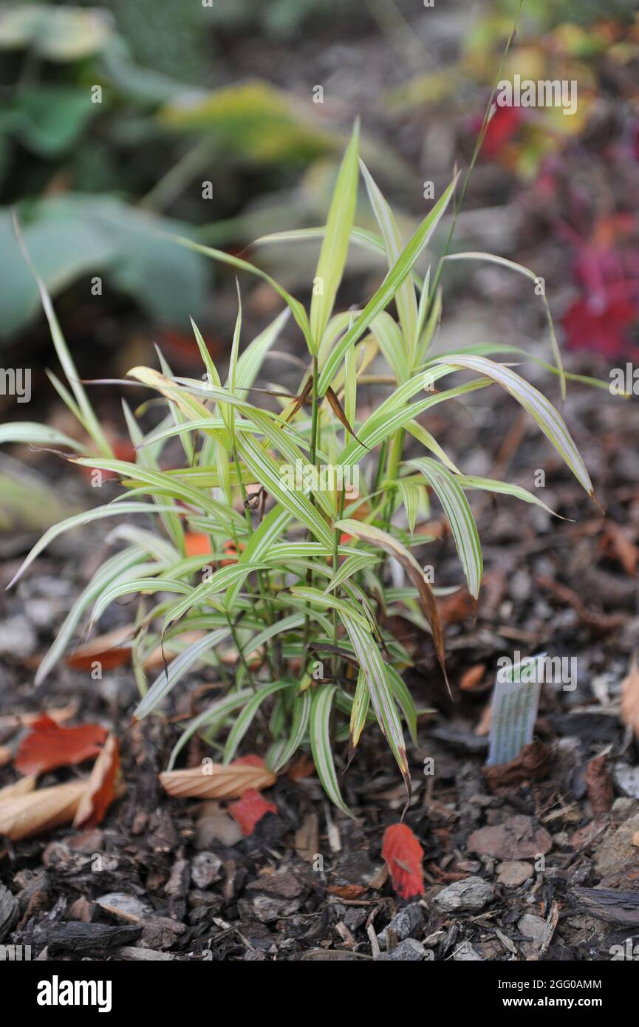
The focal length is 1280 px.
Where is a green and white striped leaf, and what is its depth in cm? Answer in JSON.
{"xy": [335, 241], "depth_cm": 58.7}
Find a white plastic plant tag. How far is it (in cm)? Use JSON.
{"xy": [515, 708], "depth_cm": 70.5}
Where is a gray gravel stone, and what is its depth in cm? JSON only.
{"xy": [465, 895], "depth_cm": 69.0}
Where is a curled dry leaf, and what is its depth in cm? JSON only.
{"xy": [218, 779], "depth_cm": 73.6}
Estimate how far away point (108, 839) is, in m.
0.74
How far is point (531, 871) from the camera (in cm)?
70.0
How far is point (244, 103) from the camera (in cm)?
122.4
